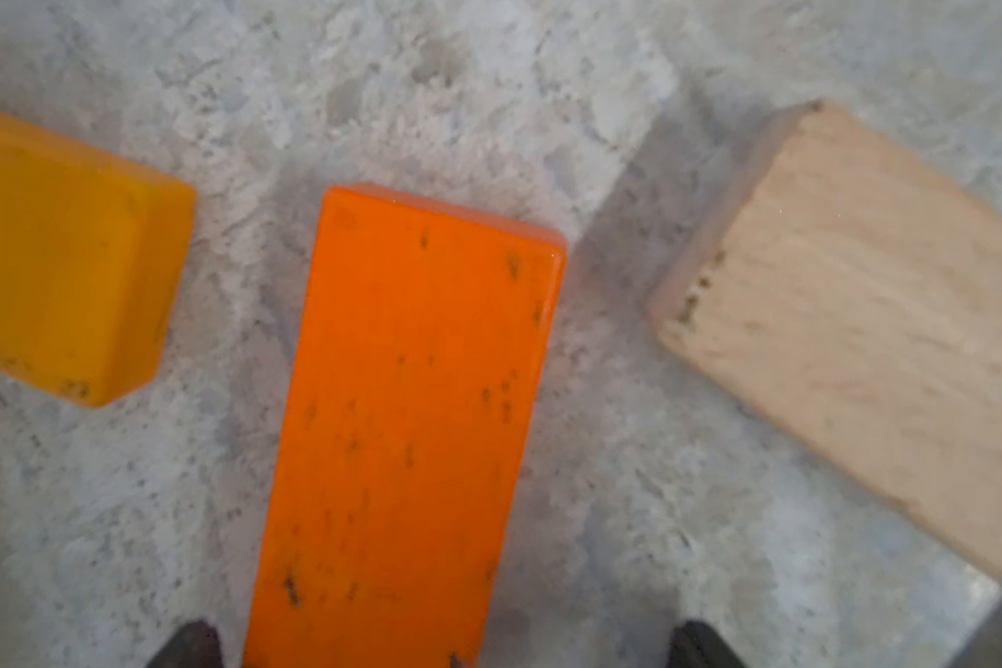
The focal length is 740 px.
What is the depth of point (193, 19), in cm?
10.0
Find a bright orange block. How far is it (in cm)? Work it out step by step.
Position in the image: (430, 301)
Edge pixels: (266, 528), (496, 570)
Size in the image = sqrt((496 - 266)^2 + (570 - 528)^2) = 234 px
Real size ≈ 2.8 cm
Distance = focal length * real size / size in the image = 740 * 2.8 / 234 = 8.9 cm
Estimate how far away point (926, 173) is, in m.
0.073
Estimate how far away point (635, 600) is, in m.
0.097
